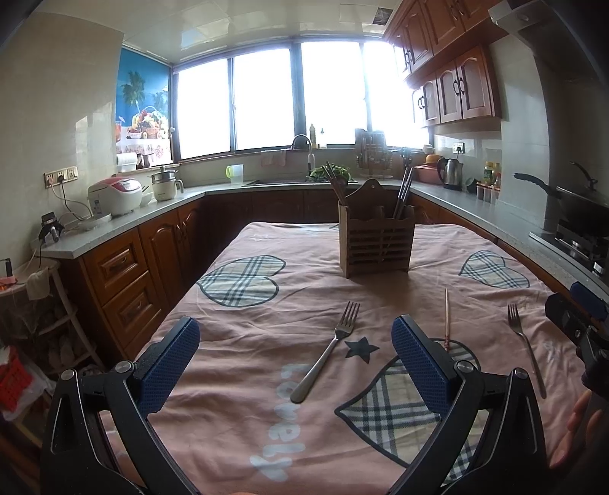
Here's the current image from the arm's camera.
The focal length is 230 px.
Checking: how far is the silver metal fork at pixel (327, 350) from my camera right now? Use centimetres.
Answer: About 27.3 centimetres from the camera.
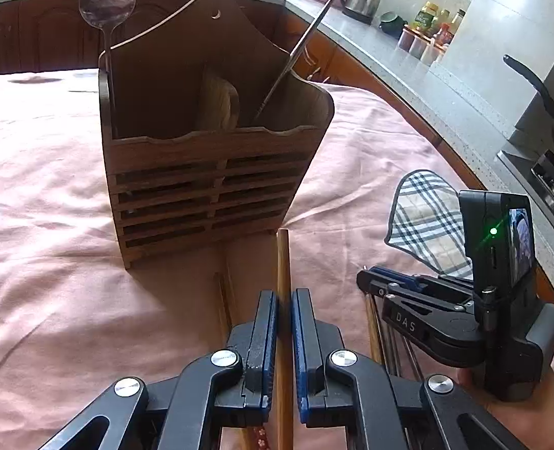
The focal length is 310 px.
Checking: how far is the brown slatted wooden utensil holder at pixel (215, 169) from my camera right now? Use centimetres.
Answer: About 18.9 centimetres from the camera.
